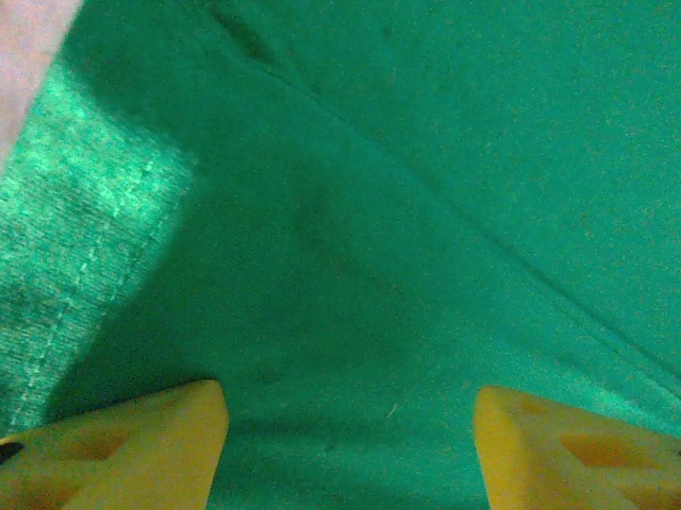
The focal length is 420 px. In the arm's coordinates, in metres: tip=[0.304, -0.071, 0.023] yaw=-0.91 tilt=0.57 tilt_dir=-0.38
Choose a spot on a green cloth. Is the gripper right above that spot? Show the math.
Green cloth: pixel (358, 213)
Going straight down, the gripper lands at: (327, 387)
Gap right in the picture ≈ 0.007 m
Gap up in the picture ≈ 0.043 m
Picture right, in the arm's axes = (cos(yaw), sin(yaw)) = (cos(-0.91), sin(-0.91)) = (0.614, -0.790)
Picture up, in the arm's axes = (-sin(yaw), cos(yaw)) = (0.790, 0.614)
Move = gap right × picture right + gap up × picture up = 0.007 × (0.614, -0.790) + 0.043 × (0.790, 0.614) = (0.038, 0.021) m
Target = tip + move = (0.304, -0.071) + (0.038, 0.021) = (0.342, -0.050) m
Distance to move = √(0.038² + 0.021²) = 0.043 m
Lined up (within 0.02 m)? 0.043 ≥ 0.02, so no
